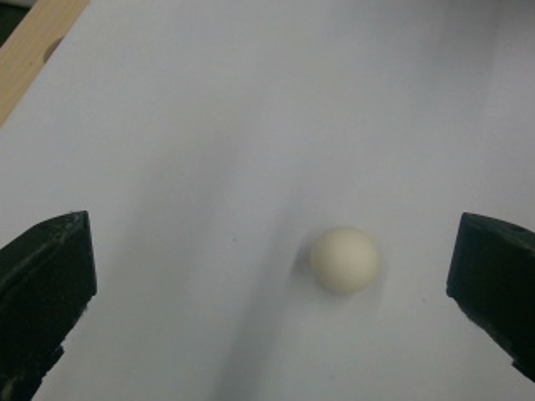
Input: How wide do my fingers need to spread to hold the white ball seen at (343, 253)? Reply in plain English.
Output: To fit around the white ball seen at (343, 253), the fingers should spread 38 mm.
